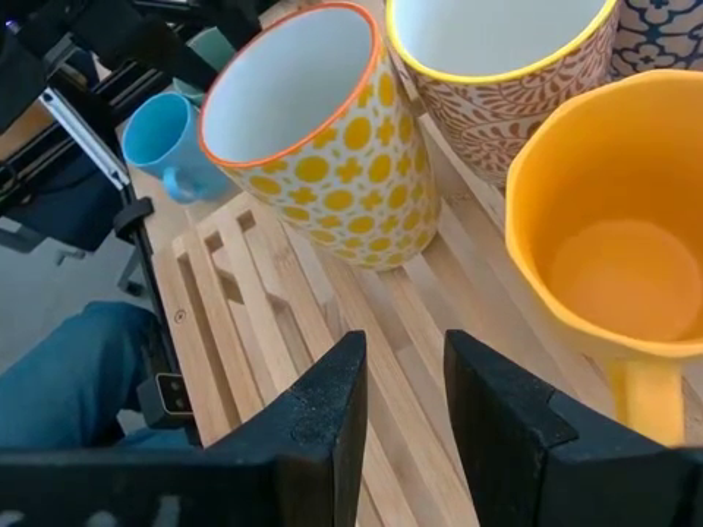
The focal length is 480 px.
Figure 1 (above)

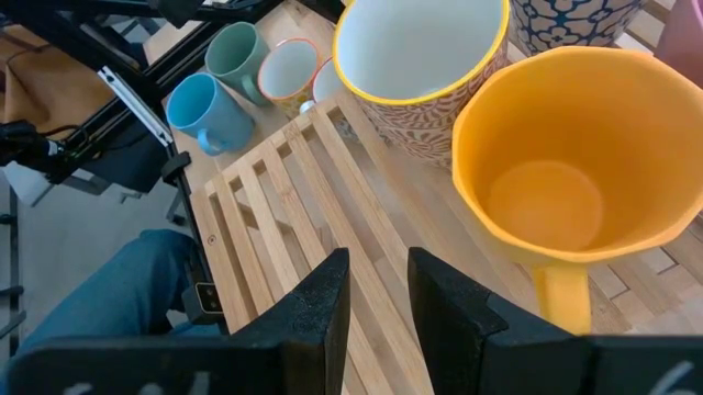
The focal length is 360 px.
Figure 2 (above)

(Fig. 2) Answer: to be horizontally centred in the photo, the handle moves left.
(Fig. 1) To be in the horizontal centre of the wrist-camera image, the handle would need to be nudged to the left.
